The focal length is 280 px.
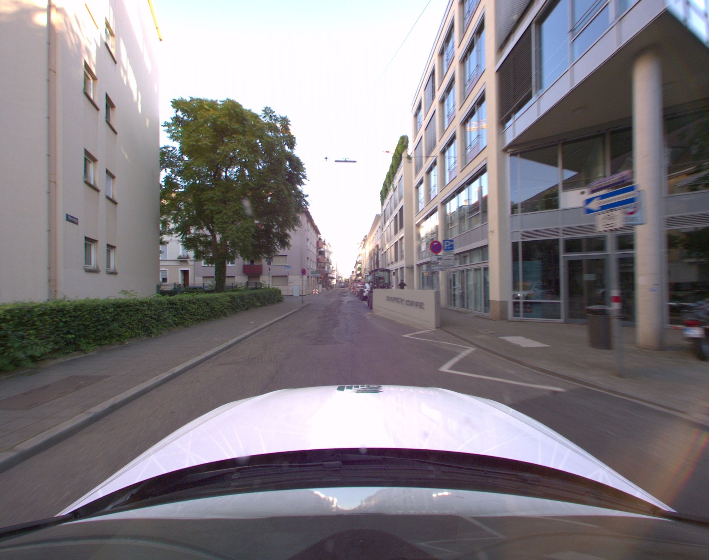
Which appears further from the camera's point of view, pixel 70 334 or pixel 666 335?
pixel 666 335

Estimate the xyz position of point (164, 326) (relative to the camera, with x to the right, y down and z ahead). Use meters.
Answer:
(-6.00, 1.45, 8.75)

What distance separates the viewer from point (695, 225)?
27.0 feet

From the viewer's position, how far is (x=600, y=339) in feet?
21.8

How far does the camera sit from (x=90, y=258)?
9404 mm

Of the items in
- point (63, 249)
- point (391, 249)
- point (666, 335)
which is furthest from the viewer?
point (391, 249)

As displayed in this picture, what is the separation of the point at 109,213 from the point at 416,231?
1952 centimetres

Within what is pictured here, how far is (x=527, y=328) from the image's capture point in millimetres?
8361

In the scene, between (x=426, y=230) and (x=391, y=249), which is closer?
(x=426, y=230)

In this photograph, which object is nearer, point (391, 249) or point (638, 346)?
point (638, 346)

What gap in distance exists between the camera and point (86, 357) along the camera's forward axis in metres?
5.70

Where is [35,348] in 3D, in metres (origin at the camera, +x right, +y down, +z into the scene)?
(-5.81, 1.23, 5.05)

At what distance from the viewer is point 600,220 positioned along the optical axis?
4.71 metres

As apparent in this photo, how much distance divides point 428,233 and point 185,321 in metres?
17.1

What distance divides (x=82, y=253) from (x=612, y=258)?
16.9 meters

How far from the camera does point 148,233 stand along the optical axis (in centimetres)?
1546

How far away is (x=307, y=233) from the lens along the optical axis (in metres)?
40.0

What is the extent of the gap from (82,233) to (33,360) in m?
5.13

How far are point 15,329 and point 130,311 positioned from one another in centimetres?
256

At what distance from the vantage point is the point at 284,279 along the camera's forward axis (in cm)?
3774

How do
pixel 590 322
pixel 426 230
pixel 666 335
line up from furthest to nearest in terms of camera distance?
pixel 426 230
pixel 590 322
pixel 666 335

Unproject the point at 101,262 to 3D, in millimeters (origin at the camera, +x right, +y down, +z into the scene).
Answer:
(-8918, -597, 9750)

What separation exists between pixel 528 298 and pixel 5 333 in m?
13.6
